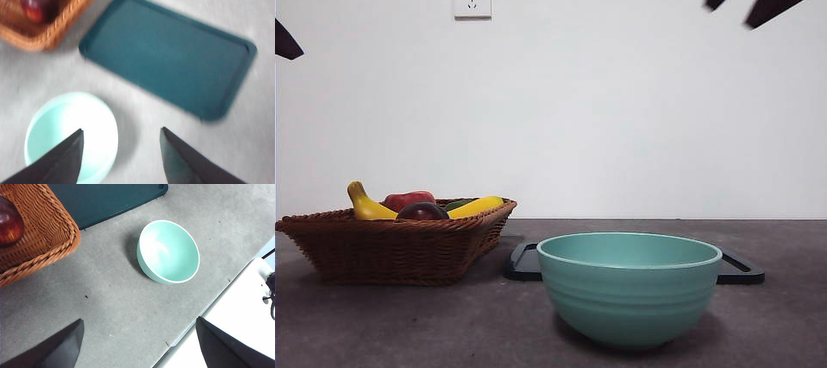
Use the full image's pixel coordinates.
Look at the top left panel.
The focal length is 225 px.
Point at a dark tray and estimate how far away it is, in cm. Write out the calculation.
Pixel: (167, 53)
Endpoints: (100, 16), (239, 87)
Size in pixels = √((239 − 100)² + (87 − 16)²) = 156 px
True size ≈ 26.5 cm
Depth = focal length × true size ÷ size in pixels = 225 × 26.5 ÷ 156 = 38.2 cm
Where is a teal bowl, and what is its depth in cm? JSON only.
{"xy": [90, 134], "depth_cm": 34.3}
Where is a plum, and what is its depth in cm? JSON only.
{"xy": [37, 4], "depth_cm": 37.4}
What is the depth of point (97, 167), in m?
0.320
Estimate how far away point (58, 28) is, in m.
0.349
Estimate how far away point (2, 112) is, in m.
0.369
